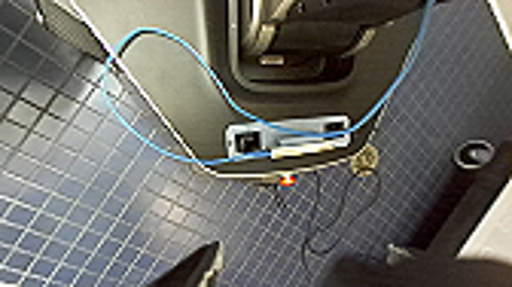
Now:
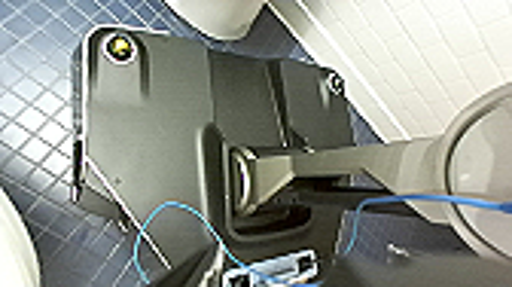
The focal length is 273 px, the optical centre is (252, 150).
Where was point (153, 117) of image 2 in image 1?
out of view
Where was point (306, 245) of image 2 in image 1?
[340, 111]
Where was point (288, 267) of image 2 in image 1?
[310, 131]
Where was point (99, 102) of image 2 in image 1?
out of view
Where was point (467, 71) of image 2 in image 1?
out of view
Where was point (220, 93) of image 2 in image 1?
out of view
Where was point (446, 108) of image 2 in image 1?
out of view
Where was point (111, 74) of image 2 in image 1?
out of view
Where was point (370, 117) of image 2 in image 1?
out of view
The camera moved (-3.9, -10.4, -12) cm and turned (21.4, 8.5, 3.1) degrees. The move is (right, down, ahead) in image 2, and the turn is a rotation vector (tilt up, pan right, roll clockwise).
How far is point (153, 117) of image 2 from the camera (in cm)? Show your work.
Match in image 1: out of view, so can't triangulate
Depth ~ 48.8 cm
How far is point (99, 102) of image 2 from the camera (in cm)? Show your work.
Match in image 1: out of view, so can't triangulate
Depth ~ 45.0 cm
